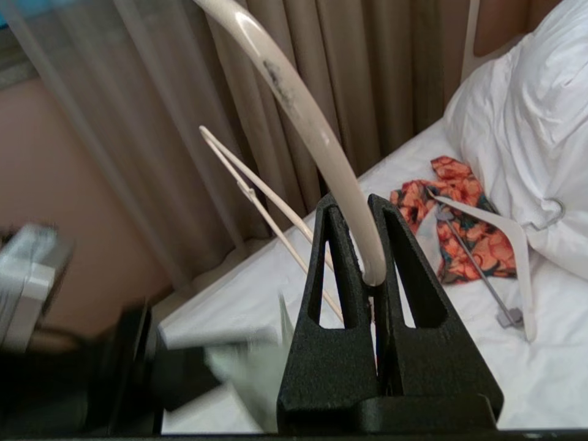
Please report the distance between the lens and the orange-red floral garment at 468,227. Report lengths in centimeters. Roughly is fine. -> It's roughly 95 centimeters from the lens.
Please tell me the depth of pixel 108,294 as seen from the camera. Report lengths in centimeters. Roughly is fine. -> Depth: 182 centimeters.
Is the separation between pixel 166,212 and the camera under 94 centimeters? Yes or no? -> No.
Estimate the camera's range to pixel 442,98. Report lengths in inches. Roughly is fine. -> Estimated at 78 inches.
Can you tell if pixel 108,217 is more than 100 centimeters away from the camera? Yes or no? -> Yes.
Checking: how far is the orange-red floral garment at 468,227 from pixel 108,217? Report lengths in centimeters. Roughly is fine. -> Straight line: 141 centimeters.
